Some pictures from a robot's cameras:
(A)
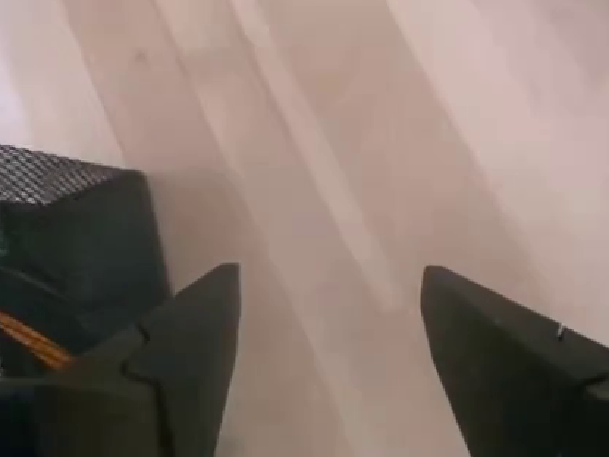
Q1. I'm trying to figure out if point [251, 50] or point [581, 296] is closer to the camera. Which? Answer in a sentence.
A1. Of the two, point [251, 50] and point [581, 296], the one nearest the camera is point [581, 296].

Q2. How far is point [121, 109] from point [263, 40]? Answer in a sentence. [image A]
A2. Measured in 3D, the distance from point [121, 109] to point [263, 40] is 3.4 in.

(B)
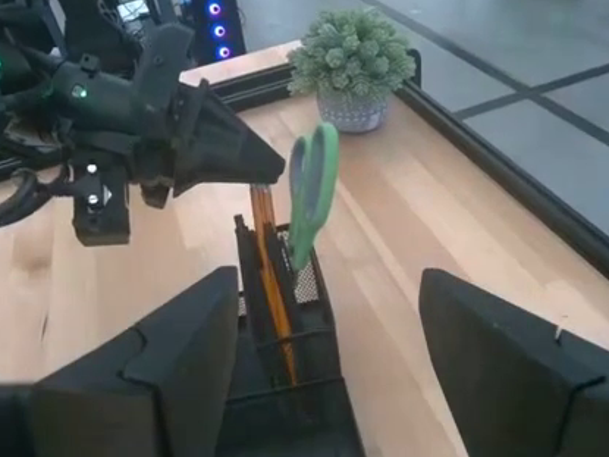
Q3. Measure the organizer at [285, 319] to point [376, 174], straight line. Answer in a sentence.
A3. The straight-line distance between the organizer at [285, 319] and point [376, 174] is 10.9 in.

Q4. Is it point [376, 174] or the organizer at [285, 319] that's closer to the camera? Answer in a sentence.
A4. Of the two, point [376, 174] and the organizer at [285, 319], the one nearest the camera is the organizer at [285, 319].

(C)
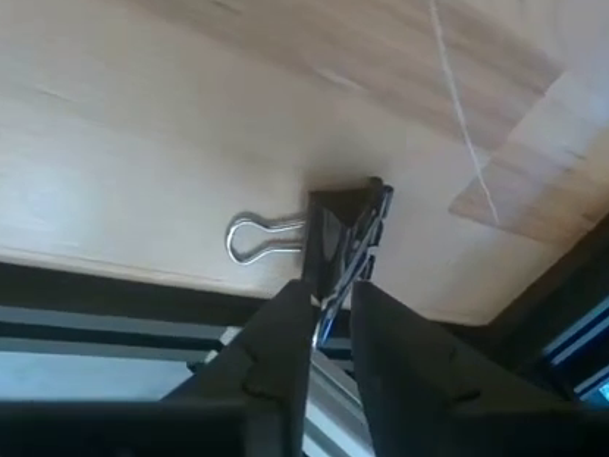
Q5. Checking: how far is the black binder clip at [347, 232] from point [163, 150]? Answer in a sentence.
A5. The distance from the black binder clip at [347, 232] to point [163, 150] is 1.8 in.

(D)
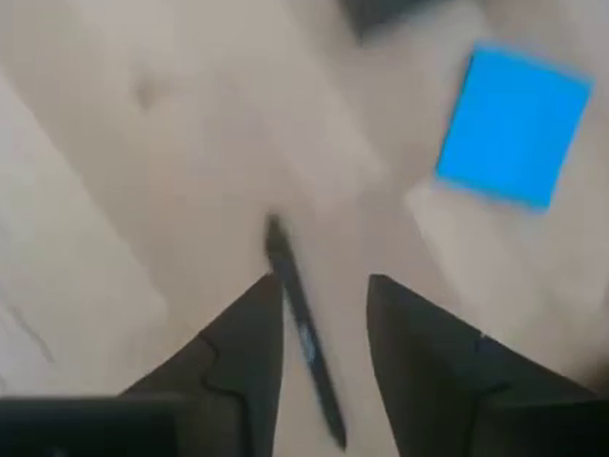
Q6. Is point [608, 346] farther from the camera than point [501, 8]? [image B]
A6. No.

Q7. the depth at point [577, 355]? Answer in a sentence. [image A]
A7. Along the camera's viewing axis, point [577, 355] is 2.7 in out.

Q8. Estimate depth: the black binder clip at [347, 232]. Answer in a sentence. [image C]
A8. The depth of the black binder clip at [347, 232] is 4.3 in.

